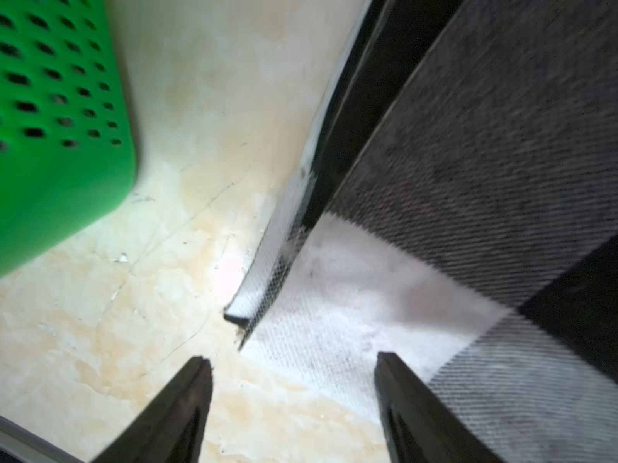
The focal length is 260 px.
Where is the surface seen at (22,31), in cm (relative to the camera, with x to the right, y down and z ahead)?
(-9.5, -6.2, 7.8)

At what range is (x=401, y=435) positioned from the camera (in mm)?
84

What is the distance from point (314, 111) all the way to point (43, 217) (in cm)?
11.3

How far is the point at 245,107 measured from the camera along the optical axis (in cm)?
11.9

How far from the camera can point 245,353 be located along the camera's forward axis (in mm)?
157

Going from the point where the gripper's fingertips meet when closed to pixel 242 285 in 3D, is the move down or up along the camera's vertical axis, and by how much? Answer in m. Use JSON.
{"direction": "up", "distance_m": 0.021}

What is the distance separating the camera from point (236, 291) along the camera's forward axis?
0.148 m

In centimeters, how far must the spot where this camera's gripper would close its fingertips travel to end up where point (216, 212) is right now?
8.5

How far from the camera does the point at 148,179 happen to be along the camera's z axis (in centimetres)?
13.8

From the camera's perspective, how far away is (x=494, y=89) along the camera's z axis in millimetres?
103

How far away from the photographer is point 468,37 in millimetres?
98

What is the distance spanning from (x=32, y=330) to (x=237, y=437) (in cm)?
18.7

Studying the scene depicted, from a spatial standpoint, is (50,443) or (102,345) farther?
(50,443)

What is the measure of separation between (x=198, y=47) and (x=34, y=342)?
258 mm

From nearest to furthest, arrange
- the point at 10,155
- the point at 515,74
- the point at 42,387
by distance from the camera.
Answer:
the point at 10,155 < the point at 515,74 < the point at 42,387

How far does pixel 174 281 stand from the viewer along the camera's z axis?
15.5 cm

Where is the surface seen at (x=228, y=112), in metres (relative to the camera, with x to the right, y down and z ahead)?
(-0.039, -0.053, 0.121)

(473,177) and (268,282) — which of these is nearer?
(473,177)

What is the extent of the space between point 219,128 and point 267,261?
0.067m

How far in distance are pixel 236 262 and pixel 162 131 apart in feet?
0.248

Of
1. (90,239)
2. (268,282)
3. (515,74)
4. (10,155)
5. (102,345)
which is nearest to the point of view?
(10,155)

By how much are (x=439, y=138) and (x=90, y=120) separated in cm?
14.5

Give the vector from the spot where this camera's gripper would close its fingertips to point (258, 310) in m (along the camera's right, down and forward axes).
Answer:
(-0.021, -0.009, 0.048)

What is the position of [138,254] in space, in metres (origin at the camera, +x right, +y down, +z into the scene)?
(-0.107, 0.013, 0.154)

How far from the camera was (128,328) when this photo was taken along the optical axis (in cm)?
17.4

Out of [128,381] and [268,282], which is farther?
[128,381]

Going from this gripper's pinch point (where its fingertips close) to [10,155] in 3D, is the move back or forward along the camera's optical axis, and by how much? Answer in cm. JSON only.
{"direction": "back", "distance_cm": 2.1}
